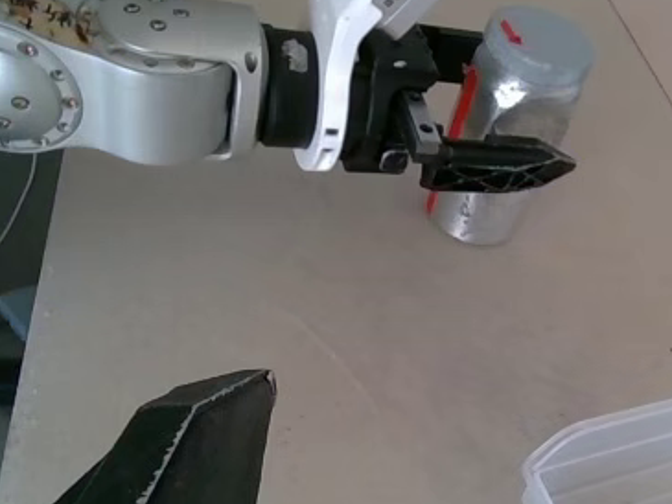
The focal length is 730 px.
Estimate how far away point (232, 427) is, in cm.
8.6
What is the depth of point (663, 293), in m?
0.415
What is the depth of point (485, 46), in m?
0.317
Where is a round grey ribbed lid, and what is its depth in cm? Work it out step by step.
Position in the image: (536, 45)
Opposite edges: (486, 29), (590, 64)
Size in the image = √((590 − 486)² + (64 − 29)²) = 110 px
Physical size ≈ 4.8 cm
Distance = focal length × physical size / size in the image = 730 × 4.8 / 110 = 31.9 cm
